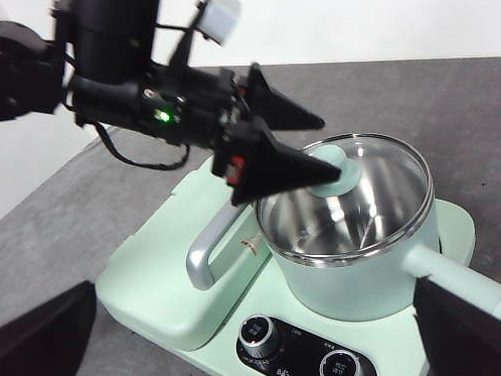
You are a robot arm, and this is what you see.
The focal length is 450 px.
Split the photo with one vertical cut so the knob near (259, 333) and the lid land in different parts: is the knob in the left or right part? left
Along the camera's left-right direction, which way would the knob have to move to get closer to the lid: left or right? right
